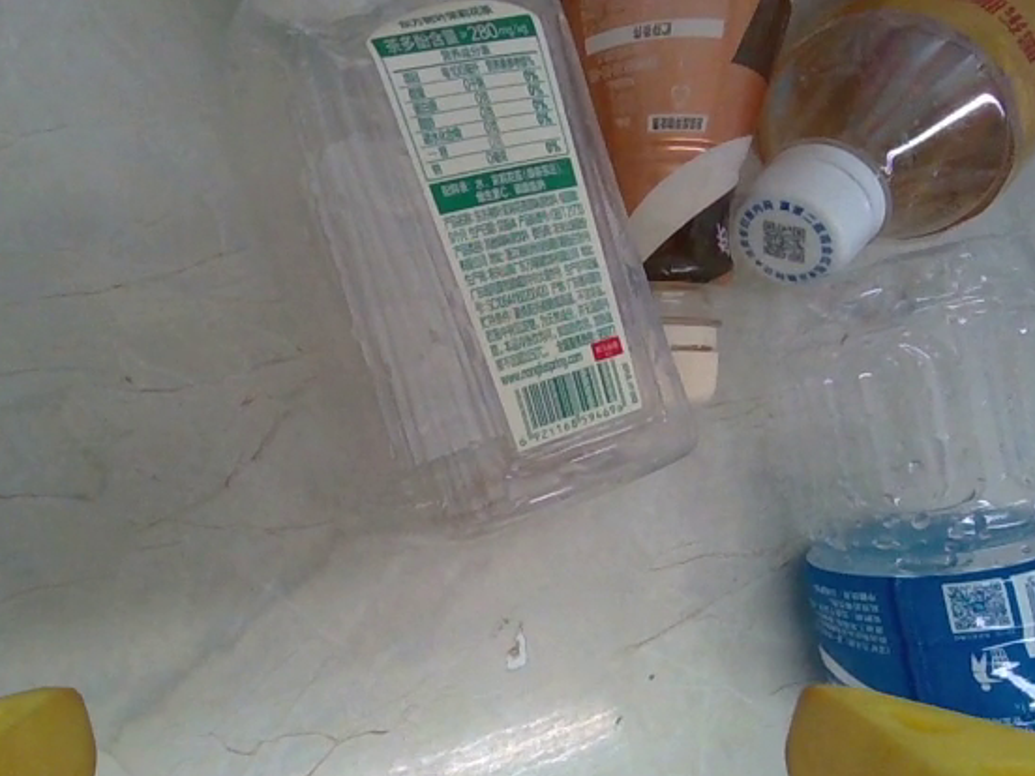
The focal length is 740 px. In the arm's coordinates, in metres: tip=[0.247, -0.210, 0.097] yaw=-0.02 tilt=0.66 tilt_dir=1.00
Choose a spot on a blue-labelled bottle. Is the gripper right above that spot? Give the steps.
Blue-labelled bottle: pixel (942, 598)
Going straight down, the gripper lands at: (306, 640)
Gap right in the image ≈ 0.133 m
Gap up in the image ≈ 0.008 m
Image right, in the arm's axes = (cos(yaw), sin(yaw)) = (cos(-0.02), sin(-0.02)) = (1.000, -0.020)
Image up, in the arm's axes = (-sin(yaw), cos(yaw)) = (0.020, 1.000)
Move = gap right × image right + gap up × image up = 0.133 × (1.000, -0.020) + 0.008 × (0.020, 1.000) = (0.133, 0.005) m
Goal = tip + move = (0.247, -0.210) + (0.133, 0.005) = (0.380, -0.205) m
Length of the move = √(0.133² + 0.005²) = 0.133 m
Lined up (within 0.02 m)? 0.133 ≥ 0.02, so no
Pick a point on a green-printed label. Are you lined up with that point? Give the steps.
Green-printed label: pixel (492, 244)
Going straight down, the gripper lands at: (306, 640)
Gap right in the image ≈ 0.016 m
Gap up in the image ≈ 0.069 m
Image right, in the arm's axes = (cos(yaw), sin(yaw)) = (cos(-0.02), sin(-0.02)) = (1.000, -0.020)
Image up, in the arm's axes = (-sin(yaw), cos(yaw)) = (0.020, 1.000)
Move = gap right × image right + gap up × image up = 0.016 × (1.000, -0.020) + 0.069 × (0.020, 1.000) = (0.017, 0.069) m
Goal = tip + move = (0.247, -0.210) + (0.017, 0.069) = (0.264, -0.141) m
Length of the move = √(0.017² + 0.069²) = 0.071 m
Lined up (within 0.02 m)? 0.071 ≥ 0.02, so no
